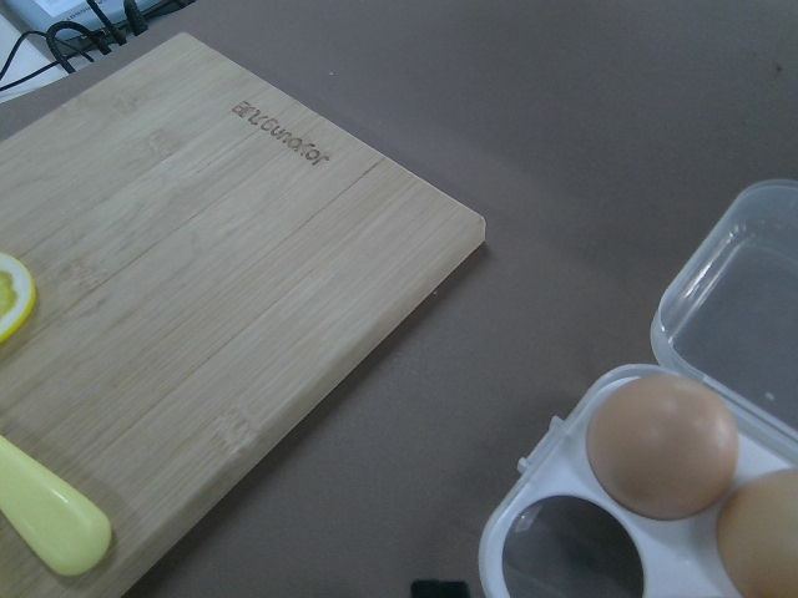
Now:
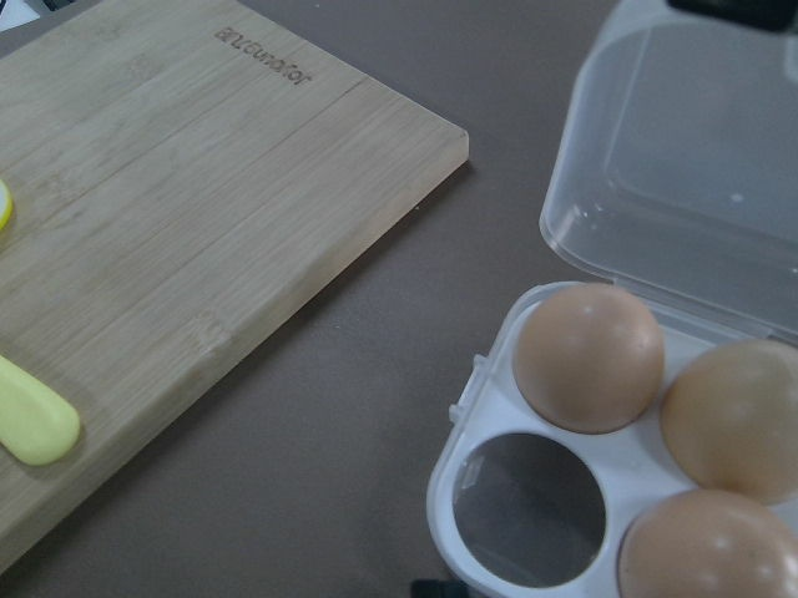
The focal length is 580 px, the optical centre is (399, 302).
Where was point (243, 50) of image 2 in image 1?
[261, 126]
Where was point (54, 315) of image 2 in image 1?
[81, 411]
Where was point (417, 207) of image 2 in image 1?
[435, 291]
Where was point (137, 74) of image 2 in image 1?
[156, 150]
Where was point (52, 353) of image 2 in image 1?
[81, 452]
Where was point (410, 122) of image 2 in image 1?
[428, 207]
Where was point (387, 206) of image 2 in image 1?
[407, 296]
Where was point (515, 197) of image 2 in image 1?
[531, 282]
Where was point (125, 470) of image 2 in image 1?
[153, 571]
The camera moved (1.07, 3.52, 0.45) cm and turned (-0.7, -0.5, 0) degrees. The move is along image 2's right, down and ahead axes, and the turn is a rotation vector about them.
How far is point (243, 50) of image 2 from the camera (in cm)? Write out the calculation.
In image 1: (261, 126)
Lens distortion: small
Corrected for the turn = (261, 126) rotated by (0.7, 0.5, 0) degrees = (266, 119)
Shift in y = 119 − 50 = 69 px
Pixels from centre = 119 − 302 = -183 px
Depth = (focal length × move down − pixels from centre × move ahead) / shift = (580 × 3.52 − (-183) × 0.45) / 69 = (2041.6 − (-82.35)) / 69 = 2123.95 / 69 = 30.8 cm
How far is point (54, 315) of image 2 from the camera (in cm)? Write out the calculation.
In image 1: (81, 411)
Lens distortion: small
Corrected for the turn = (81, 411) rotated by (0.7, 0.5, 0) degrees = (88, 403)
Shift in y = 403 − 315 = 88 px
Pixels from centre = 403 − 302 = 101 px
Depth = (focal length × move down − pixels from centre × move ahead) / shift = (580 × 3.52 − 101 × 0.45) / 88 = (2041.6 − 45.45) / 88 = 1996.15 / 88 = 22.7 cm
